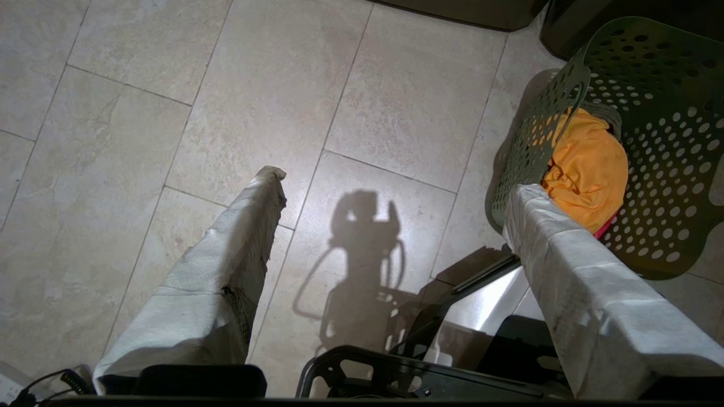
the smooth pale floor tiles seen at column 226, row 112 distance to camera: 890 millimetres.
the spot at column 586, row 25 z-depth: 731 millimetres.
Distance (the smooth pale floor tiles seen at column 226, row 112, the spot at column 330, row 163): 281 millimetres.
